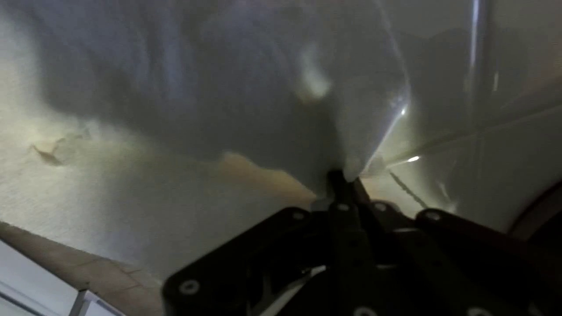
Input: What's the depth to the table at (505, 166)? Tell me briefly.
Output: Its depth is about 7.0 in.
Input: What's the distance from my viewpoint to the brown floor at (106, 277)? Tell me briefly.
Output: Maybe 66.8 in.
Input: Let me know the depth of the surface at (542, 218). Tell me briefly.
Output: About 8.0 in from the camera.
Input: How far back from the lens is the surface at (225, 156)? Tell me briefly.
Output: Depth: 6.1 in.
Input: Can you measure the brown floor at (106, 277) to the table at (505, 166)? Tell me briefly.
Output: 76.8 in or so.
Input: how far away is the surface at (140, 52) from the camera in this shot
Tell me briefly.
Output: It's about 4.8 in away.
